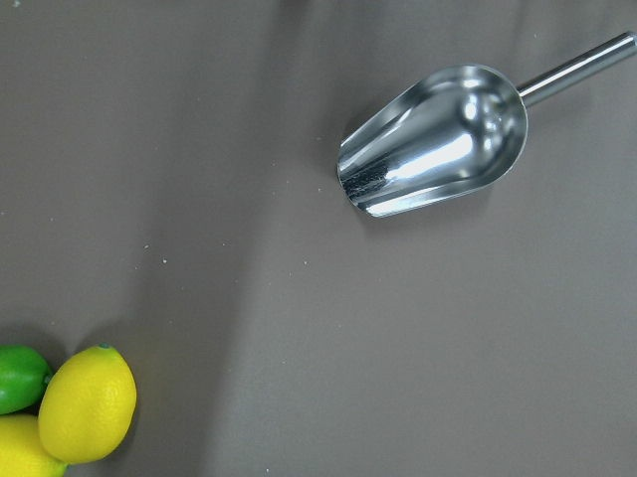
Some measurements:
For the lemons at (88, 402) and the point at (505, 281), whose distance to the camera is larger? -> The point at (505, 281).
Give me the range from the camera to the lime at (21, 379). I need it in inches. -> 13.7 inches.
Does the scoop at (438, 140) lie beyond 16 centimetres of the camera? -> Yes.
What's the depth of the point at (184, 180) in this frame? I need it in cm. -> 38.6 centimetres.
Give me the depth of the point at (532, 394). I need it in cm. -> 39.6 centimetres.
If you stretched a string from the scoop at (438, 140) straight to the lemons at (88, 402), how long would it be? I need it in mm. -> 330 millimetres.
